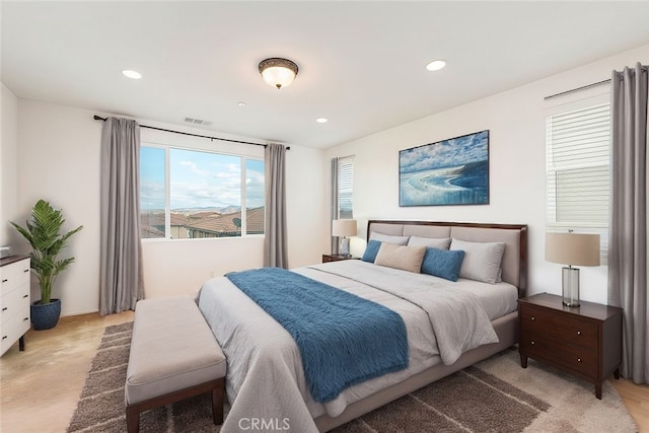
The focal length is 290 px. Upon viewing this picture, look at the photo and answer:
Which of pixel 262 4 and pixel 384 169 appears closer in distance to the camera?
pixel 262 4

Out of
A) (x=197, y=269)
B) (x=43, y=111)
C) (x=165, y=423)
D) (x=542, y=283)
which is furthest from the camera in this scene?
(x=197, y=269)

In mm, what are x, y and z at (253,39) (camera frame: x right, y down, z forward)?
(-543, -1348, 2230)

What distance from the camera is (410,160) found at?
4.23 metres

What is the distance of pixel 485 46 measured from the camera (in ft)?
7.61

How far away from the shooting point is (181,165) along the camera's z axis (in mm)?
4590

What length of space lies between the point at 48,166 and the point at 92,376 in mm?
2745

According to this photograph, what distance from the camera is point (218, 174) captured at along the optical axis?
4.95 metres

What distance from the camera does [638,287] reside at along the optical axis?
2250 mm

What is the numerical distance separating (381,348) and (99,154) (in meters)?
4.27

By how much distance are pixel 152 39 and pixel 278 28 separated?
3.24 feet

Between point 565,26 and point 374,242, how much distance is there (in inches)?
112

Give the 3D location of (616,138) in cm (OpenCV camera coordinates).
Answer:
(236, -63, 238)

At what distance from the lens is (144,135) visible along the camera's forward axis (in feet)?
13.9

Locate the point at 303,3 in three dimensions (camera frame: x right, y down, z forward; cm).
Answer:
(-13, -135, 186)

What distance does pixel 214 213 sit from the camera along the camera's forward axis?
4910mm

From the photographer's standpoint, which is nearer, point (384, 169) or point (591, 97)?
point (591, 97)

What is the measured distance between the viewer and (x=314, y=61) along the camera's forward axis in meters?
2.55

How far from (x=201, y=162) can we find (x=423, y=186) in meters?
3.48

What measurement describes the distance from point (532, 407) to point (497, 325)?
691mm

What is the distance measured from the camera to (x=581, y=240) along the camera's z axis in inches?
88.2

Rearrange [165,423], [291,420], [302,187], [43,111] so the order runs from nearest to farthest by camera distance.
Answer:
1. [291,420]
2. [165,423]
3. [43,111]
4. [302,187]

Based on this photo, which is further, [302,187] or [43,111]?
[302,187]
